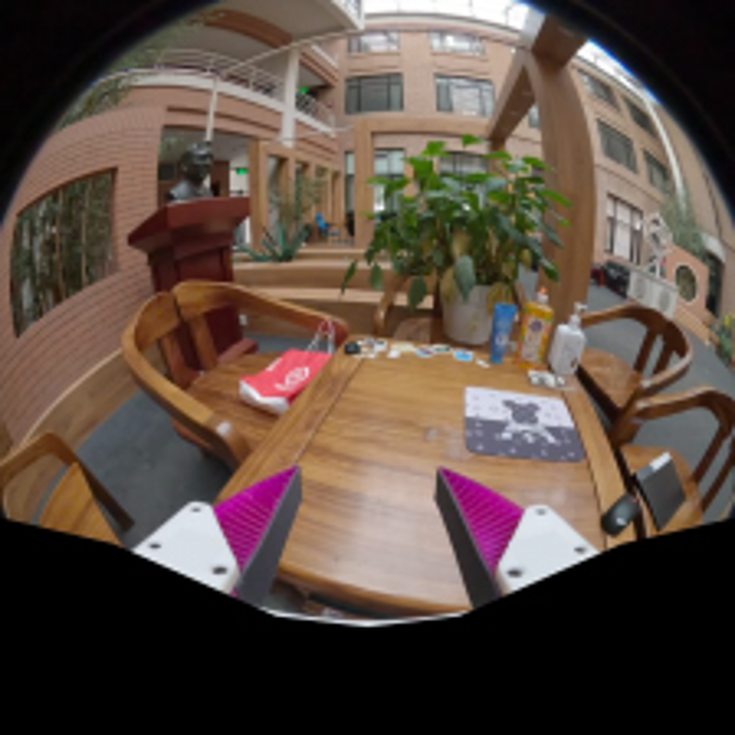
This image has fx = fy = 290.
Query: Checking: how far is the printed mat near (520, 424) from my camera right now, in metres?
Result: Looks like 0.505 m.
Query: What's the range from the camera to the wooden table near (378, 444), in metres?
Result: Looks like 0.476 m.
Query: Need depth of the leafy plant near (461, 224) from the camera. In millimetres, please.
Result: Roughly 924 mm from the viewpoint.
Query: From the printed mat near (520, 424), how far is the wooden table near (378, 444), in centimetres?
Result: About 28.4 cm.
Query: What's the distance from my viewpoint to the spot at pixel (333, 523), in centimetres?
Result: The camera is 34.3 cm from the spot at pixel (333, 523).
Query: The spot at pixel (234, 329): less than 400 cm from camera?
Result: yep
